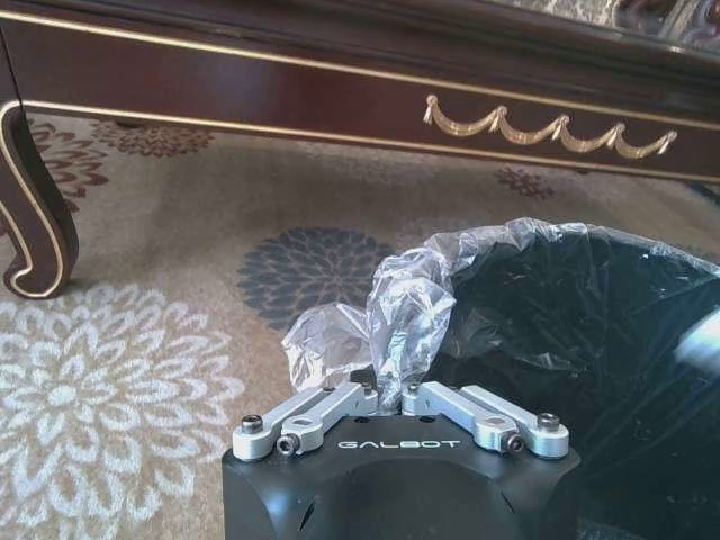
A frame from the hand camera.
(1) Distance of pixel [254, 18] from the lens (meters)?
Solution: 0.485 meters
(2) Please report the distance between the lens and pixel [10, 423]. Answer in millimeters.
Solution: 532 millimeters
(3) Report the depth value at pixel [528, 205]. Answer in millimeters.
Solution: 1288 millimeters
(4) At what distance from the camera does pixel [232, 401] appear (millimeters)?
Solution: 611 millimeters
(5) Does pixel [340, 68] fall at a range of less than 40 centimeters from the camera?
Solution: no
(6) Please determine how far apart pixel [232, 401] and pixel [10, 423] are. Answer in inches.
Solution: 10.2 inches
